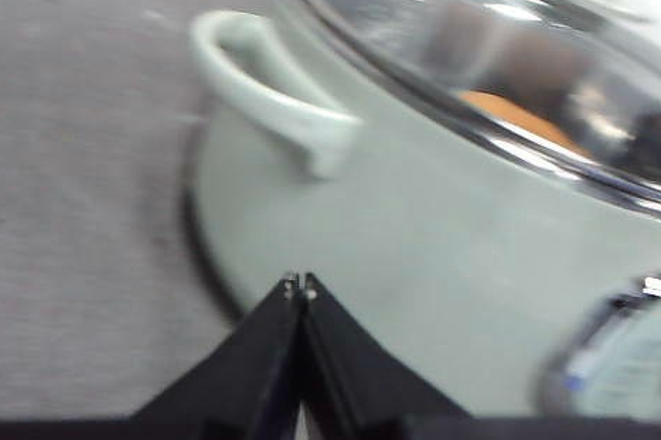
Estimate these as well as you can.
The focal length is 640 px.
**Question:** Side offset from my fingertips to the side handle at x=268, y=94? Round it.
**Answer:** For the side handle at x=268, y=94: 1 centimeter left.

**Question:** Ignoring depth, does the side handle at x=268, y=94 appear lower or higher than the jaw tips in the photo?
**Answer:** In the photo, the side handle at x=268, y=94 appears higher than the jaw tips.

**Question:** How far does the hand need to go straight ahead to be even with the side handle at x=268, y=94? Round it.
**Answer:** 9 centimeters ahead.

